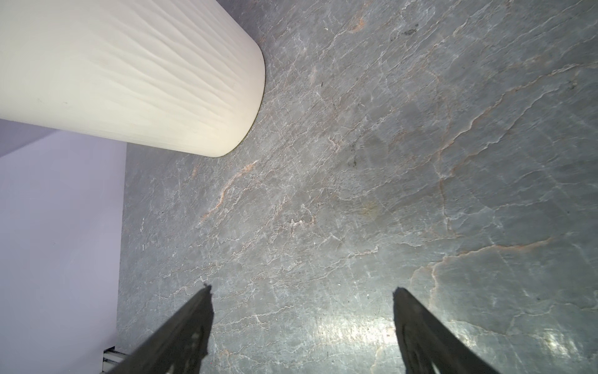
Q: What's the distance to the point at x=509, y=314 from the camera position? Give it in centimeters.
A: Roughly 15.8 centimetres.
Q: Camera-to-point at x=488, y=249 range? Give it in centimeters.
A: Roughly 16.9 centimetres.
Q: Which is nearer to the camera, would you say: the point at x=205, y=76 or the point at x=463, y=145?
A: The point at x=463, y=145.
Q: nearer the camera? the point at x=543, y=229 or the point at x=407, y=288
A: The point at x=543, y=229.
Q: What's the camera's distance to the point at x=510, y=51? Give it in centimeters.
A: Roughly 17.7 centimetres.
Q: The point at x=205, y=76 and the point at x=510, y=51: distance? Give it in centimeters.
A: Roughly 31.0 centimetres.
